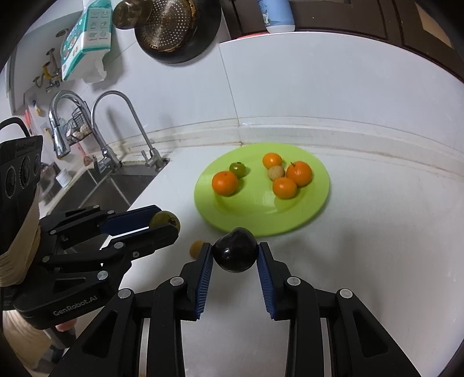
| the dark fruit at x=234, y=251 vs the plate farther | the plate |
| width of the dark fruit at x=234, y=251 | 2.9 cm |
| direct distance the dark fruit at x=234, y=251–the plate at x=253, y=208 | 15.8 cm |
